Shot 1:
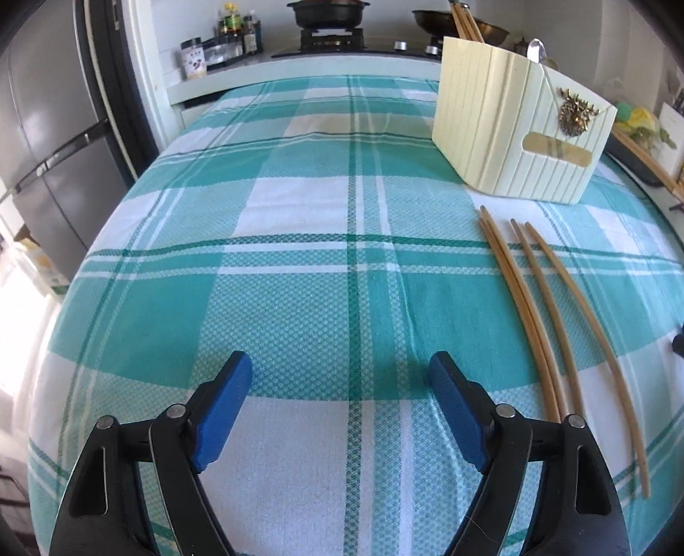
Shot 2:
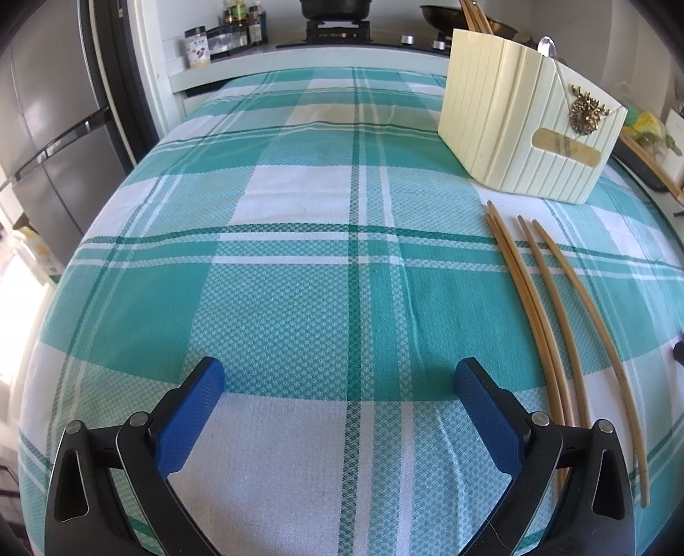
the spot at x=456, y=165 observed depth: 21.3 centimetres.
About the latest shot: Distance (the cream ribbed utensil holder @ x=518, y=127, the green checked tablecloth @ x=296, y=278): 18.6 centimetres.
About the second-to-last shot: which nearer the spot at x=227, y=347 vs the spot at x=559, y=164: The spot at x=227, y=347.
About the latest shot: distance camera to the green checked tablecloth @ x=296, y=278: 13.9 centimetres.
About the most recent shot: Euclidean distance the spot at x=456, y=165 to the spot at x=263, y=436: 24.2 centimetres.
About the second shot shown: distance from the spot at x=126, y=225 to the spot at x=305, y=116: 22.5 centimetres.
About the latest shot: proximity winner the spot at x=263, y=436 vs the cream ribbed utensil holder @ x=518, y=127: The spot at x=263, y=436.
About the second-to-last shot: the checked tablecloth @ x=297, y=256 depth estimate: 16.0 centimetres.
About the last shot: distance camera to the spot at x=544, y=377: 10.3 centimetres.
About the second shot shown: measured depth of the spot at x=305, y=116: 27.7 centimetres.
